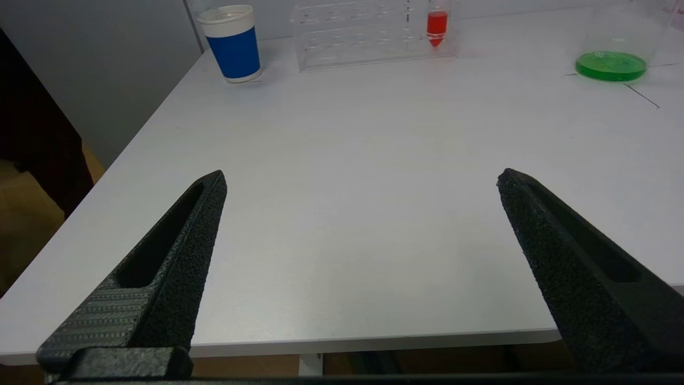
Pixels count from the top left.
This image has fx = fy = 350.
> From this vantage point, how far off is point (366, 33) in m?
0.553m.
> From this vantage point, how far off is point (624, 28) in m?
0.384m.
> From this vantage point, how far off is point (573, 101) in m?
0.375m.
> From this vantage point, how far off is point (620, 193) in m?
0.272m.
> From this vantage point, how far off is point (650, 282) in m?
0.072m.
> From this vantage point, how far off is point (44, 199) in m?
1.703m.
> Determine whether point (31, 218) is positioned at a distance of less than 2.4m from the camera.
Yes.
